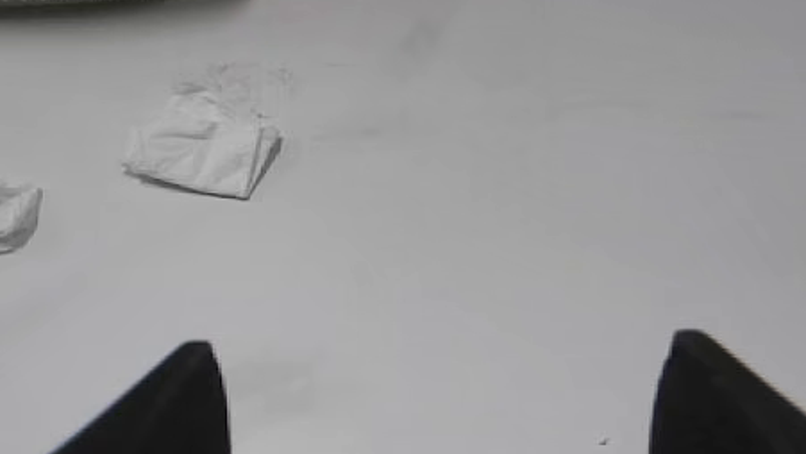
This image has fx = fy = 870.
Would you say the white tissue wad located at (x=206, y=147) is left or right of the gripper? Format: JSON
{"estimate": "left"}

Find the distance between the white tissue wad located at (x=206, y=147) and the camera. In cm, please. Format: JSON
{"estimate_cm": 42.4}

